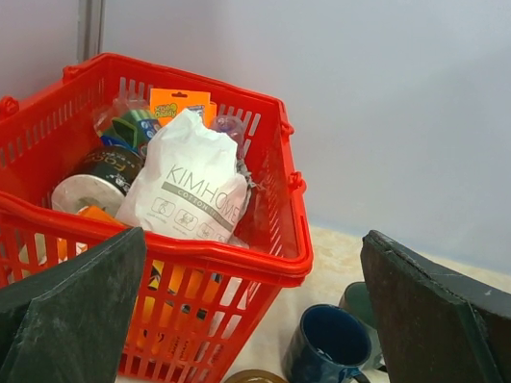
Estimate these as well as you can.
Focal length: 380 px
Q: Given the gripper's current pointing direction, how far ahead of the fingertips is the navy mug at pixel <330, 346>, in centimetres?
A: 8.2 centimetres or so.
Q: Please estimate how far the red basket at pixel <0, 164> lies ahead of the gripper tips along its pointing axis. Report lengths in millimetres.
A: Around 175 millimetres to go.
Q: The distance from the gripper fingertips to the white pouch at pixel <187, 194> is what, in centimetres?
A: Close to 25.6 centimetres.
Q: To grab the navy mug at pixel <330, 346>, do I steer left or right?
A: Right, no doubt.
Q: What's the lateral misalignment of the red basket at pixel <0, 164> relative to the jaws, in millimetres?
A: Estimate: 249 millimetres to the left.
